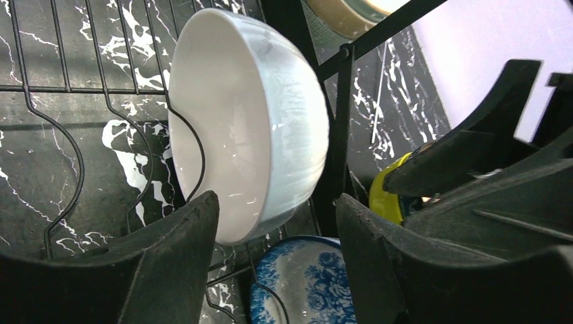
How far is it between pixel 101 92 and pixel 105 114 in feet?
0.05

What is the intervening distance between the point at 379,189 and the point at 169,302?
0.828 ft

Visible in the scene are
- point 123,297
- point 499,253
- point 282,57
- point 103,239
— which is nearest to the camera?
point 123,297

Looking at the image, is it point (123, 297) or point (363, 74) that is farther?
point (363, 74)

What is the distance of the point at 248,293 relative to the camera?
21.5cm

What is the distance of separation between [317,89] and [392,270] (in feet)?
0.27

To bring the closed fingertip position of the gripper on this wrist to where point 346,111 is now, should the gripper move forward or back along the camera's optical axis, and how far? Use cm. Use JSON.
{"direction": "forward", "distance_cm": 5.0}

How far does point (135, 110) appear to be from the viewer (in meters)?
0.20

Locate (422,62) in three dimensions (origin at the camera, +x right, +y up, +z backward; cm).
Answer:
(25.5, 18.5, -52.3)

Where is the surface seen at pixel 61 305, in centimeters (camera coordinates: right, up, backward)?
(-3.7, -2.4, -4.8)

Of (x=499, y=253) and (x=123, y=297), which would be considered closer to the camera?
(x=123, y=297)

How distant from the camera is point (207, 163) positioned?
0.20 meters

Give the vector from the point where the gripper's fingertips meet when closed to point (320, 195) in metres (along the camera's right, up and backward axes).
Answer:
(0.034, -0.007, -0.087)

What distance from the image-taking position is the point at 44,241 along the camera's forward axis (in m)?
0.15

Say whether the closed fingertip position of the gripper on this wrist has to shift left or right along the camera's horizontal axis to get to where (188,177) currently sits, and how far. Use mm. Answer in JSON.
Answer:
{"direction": "left", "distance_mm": 61}

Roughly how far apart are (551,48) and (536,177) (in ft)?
1.59

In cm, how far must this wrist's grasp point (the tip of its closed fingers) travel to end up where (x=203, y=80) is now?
8.9

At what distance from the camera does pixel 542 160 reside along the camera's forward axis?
0.13 meters

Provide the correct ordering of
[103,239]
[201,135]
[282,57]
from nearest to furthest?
[282,57]
[103,239]
[201,135]

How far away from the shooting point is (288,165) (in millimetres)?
115

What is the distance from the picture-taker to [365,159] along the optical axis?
0.34 metres

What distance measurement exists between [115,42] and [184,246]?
0.18 meters

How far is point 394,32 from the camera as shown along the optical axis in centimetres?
17.4

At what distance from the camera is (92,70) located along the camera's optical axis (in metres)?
0.19

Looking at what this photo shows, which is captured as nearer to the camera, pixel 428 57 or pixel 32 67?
pixel 32 67

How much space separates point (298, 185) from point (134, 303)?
7.5 centimetres

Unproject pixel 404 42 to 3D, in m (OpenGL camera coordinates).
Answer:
(0.211, 0.210, -0.496)
